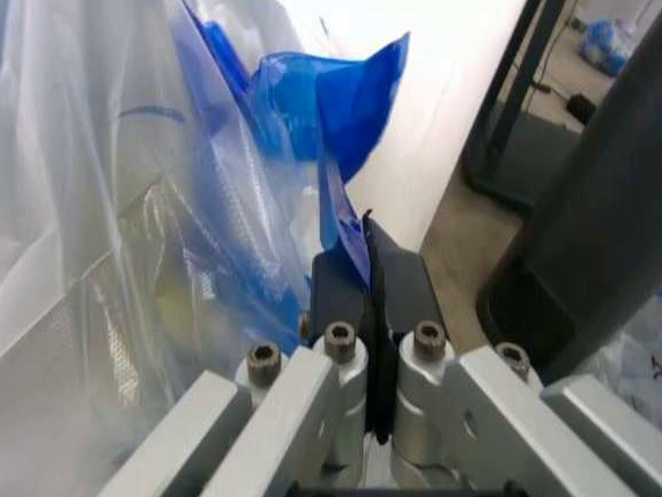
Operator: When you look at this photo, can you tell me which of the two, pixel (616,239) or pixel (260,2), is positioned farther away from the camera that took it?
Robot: pixel (616,239)
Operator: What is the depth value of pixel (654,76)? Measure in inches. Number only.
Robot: 21.1
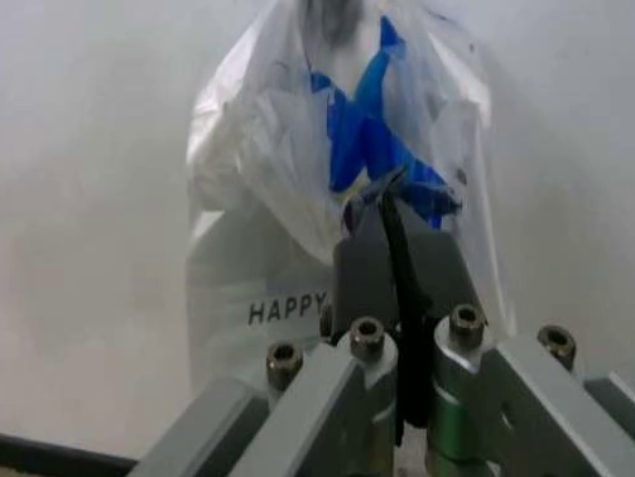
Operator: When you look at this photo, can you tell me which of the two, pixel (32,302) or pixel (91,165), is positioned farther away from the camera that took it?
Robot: pixel (32,302)
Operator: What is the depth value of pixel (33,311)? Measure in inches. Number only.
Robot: 26.6
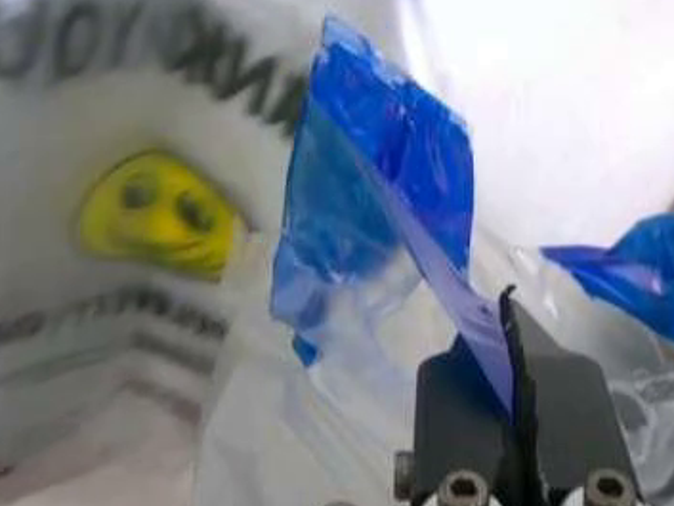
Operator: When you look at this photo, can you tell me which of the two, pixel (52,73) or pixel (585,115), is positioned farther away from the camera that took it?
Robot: pixel (585,115)
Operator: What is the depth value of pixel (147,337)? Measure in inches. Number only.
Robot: 17.3
